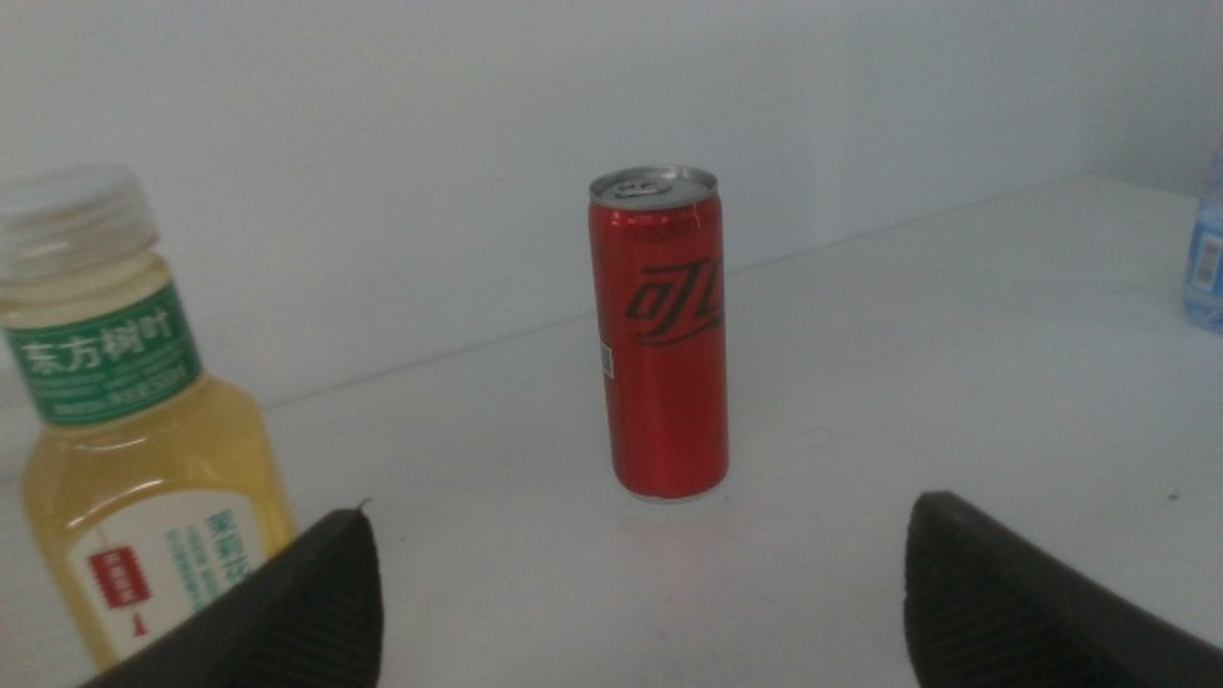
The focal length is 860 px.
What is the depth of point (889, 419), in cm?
44.9
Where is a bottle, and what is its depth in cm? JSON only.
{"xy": [159, 515], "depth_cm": 21.7}
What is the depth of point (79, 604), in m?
0.220
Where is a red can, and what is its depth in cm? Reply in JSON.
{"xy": [656, 207], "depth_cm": 32.5}
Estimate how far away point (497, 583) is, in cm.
37.0
